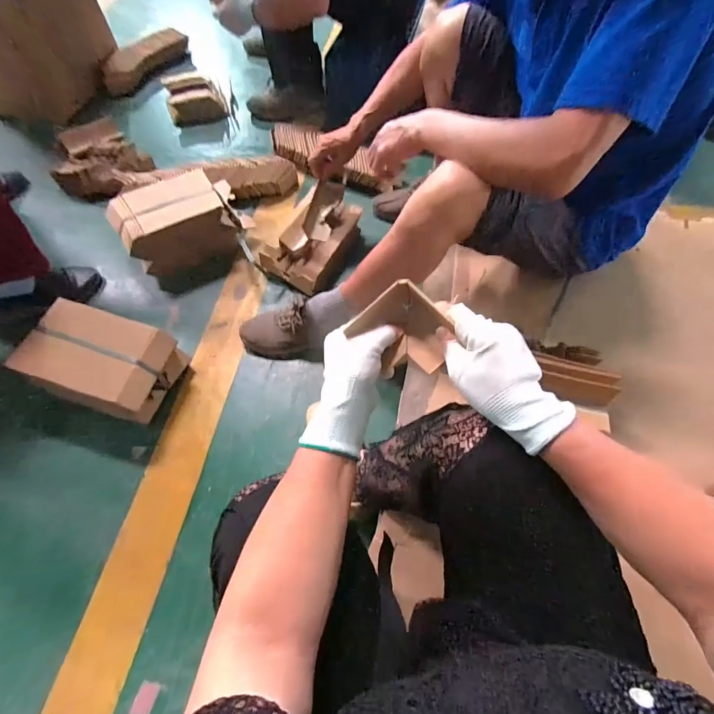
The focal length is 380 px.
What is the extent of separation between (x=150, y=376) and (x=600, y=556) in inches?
28.76

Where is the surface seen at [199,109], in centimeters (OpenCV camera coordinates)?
(-52.2, -82.0, 127.6)

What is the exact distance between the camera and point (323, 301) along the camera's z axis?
794mm

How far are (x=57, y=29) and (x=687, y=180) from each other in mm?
2249

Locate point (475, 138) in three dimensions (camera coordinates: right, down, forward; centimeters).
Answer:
(16.8, -30.9, 54.4)

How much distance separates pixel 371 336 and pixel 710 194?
184.9cm

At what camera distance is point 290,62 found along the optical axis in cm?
127.9

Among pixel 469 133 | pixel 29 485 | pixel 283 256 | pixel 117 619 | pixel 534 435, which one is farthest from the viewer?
pixel 283 256

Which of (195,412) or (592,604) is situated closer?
(592,604)

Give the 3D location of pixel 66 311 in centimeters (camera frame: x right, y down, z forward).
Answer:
(-56.3, -8.8, 74.7)

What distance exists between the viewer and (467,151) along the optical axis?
1.835ft

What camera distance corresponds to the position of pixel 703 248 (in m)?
0.905

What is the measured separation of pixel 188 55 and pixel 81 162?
31.59 inches

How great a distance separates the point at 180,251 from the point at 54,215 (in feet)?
1.429

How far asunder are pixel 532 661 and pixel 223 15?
5.256 ft

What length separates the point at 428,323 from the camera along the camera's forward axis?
39.7cm

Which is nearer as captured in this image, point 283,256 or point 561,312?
point 561,312

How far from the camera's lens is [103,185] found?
110.6 centimetres

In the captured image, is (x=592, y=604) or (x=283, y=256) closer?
(x=592, y=604)

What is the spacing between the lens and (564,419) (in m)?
0.314

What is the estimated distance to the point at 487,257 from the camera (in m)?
0.863

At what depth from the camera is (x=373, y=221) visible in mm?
1087

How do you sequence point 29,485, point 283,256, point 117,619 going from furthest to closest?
1. point 283,256
2. point 29,485
3. point 117,619
